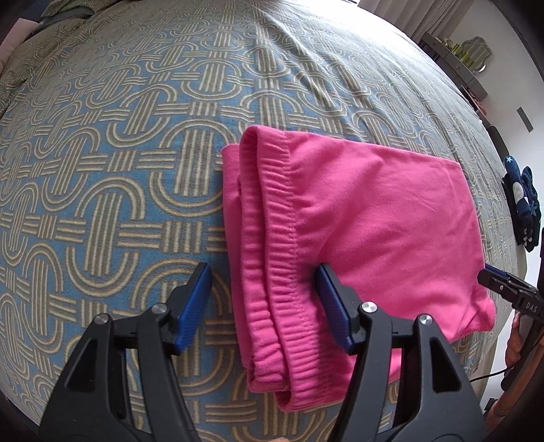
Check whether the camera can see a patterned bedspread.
yep
